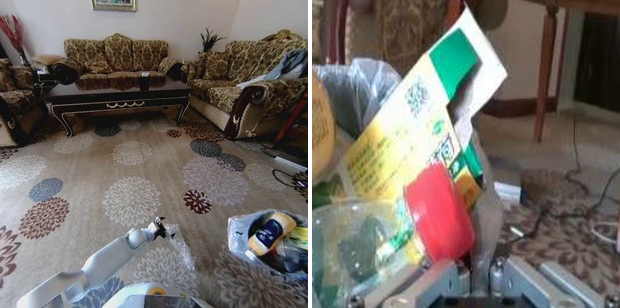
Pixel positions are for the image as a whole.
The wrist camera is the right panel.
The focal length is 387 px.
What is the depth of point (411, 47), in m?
1.550
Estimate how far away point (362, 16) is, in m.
1.500
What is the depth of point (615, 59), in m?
3.825
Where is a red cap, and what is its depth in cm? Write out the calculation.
Position in the image: (435, 216)
Opposite edges: (414, 227), (465, 203)
Size in pixels = √((465 − 414)² + (227 − 203)²) = 56 px
Physical size ≈ 2.3 cm
Depth = focal length × physical size ÷ size in pixels = 387 × 2.3 ÷ 56 = 15.9 cm
